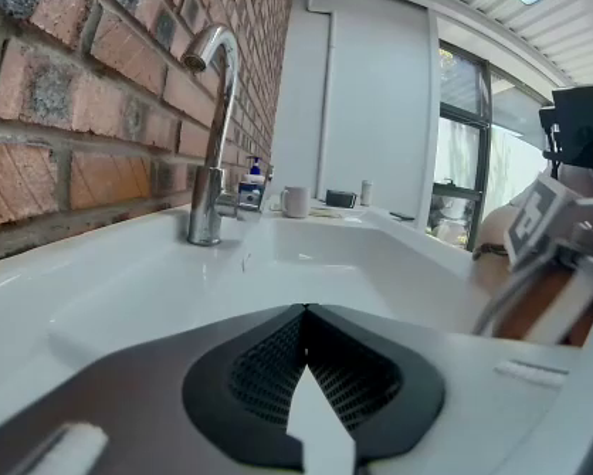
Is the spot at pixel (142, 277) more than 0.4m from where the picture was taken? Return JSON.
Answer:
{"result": false}
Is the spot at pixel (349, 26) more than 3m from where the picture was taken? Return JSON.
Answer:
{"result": false}
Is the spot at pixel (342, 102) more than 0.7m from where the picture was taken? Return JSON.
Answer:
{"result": true}
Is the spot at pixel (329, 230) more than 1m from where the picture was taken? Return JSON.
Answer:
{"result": false}
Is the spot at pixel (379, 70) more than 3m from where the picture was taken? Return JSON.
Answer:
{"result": false}
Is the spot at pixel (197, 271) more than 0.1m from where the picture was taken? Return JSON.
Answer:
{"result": true}
